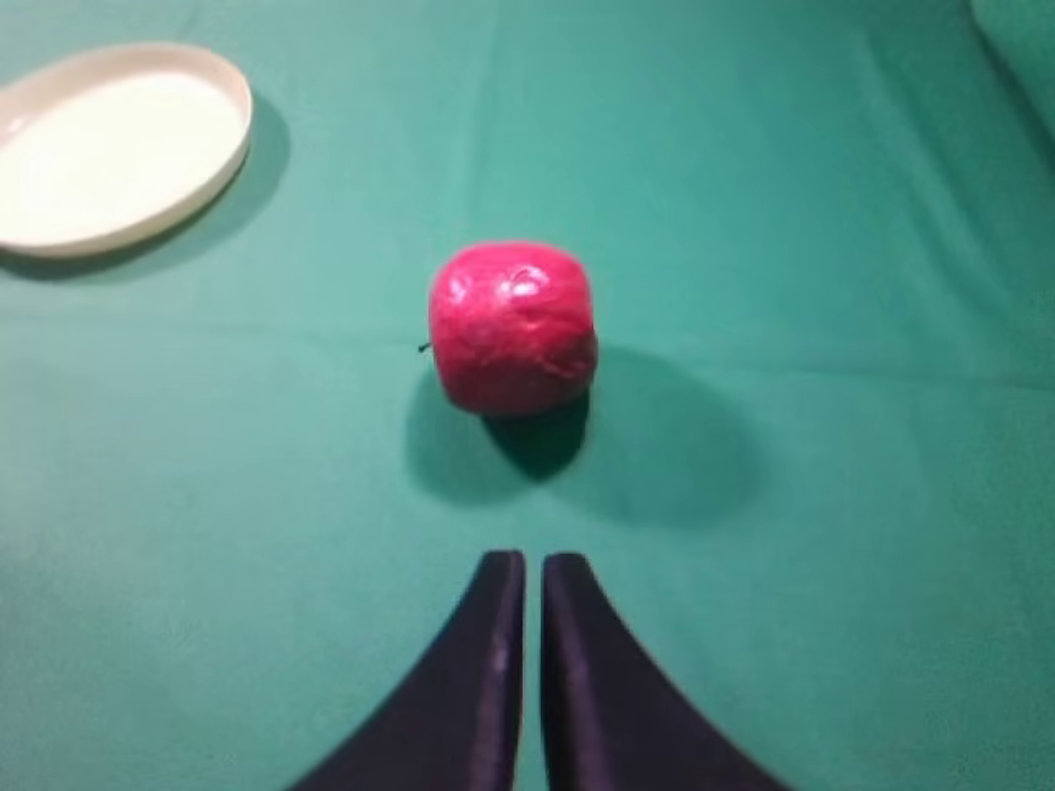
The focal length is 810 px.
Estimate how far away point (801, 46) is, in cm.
51.5
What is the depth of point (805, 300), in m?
0.40
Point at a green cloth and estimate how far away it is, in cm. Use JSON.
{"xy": [800, 190], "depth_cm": 44.5}
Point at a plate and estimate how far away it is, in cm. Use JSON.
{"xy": [122, 139], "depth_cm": 50.4}
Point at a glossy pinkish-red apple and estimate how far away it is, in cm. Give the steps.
Location: (511, 312)
Endpoints: (500, 242), (524, 414)
Span in the image = √((524 - 500)² + (414 - 242)²) = 174 px
Physical span ≈ 7.2 cm
Depth = focal length · physical span / span in the image = 810 · 7.2 / 174 = 33.5 cm
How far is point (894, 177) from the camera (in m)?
0.45
